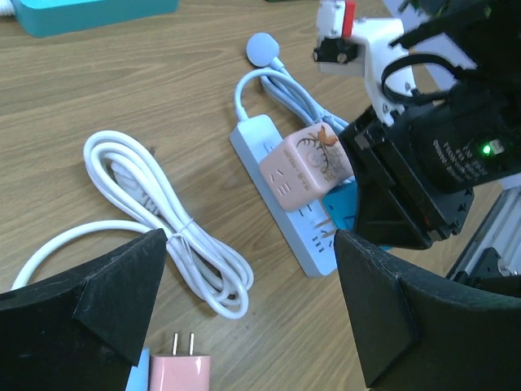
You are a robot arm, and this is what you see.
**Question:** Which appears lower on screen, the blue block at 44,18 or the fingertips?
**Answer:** The fingertips.

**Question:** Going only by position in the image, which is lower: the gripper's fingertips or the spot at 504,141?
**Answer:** The gripper's fingertips.

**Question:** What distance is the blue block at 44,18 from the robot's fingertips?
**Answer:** ~270mm.

